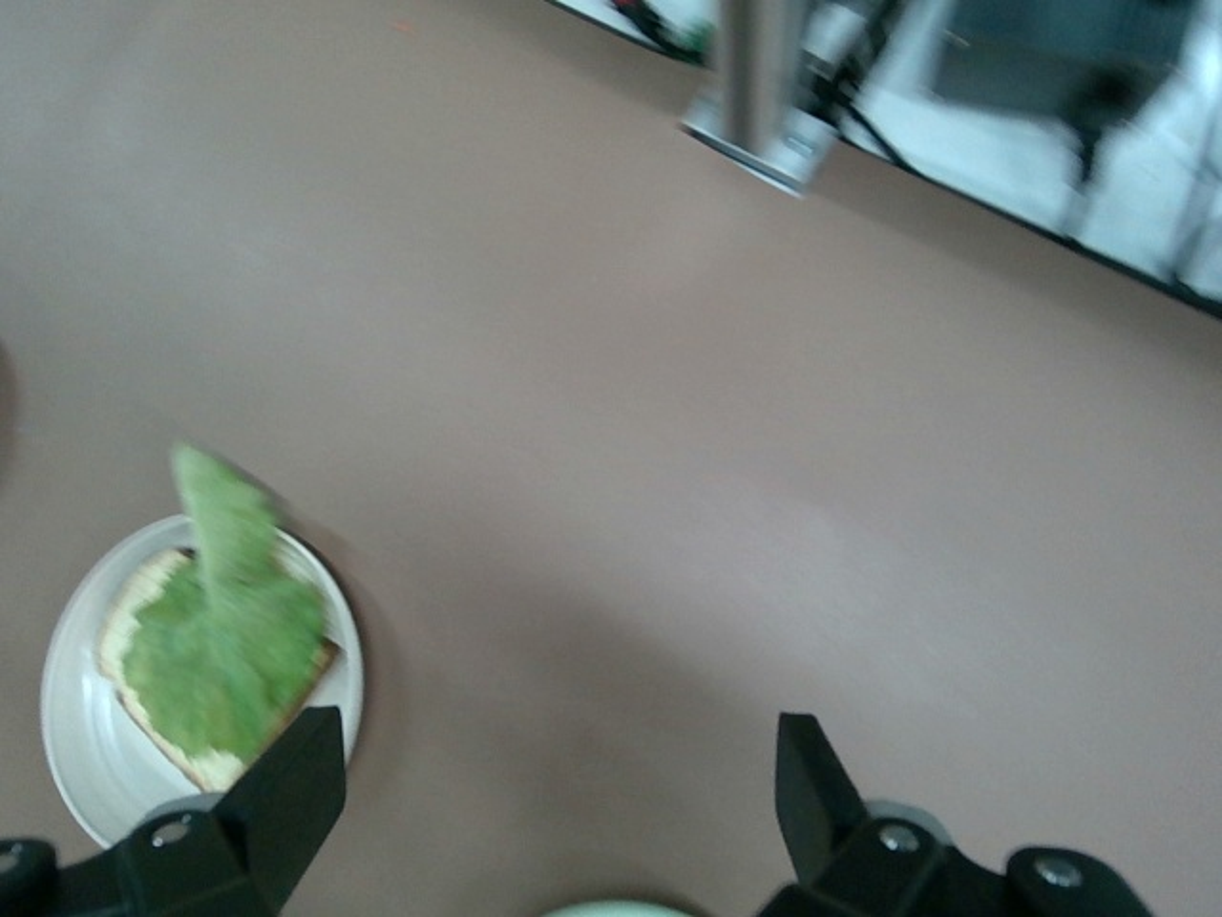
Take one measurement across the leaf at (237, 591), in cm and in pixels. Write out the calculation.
Real span ≈ 15.6 cm
Edge pixels: (197, 754), (262, 491)
Span in the image = √((262 - 197)² + (754 - 491)²) = 271 px
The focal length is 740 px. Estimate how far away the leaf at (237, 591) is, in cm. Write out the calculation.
Depth = focal length · real span / span in the image = 740 · 15.6 / 271 = 42.6 cm
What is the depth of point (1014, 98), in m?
0.415
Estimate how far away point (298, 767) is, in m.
0.129
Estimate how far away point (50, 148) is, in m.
0.542
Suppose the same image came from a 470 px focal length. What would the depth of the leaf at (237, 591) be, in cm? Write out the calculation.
Depth = focal length · real span / span in the image = 470 · 15.6 / 271 = 27.1 cm
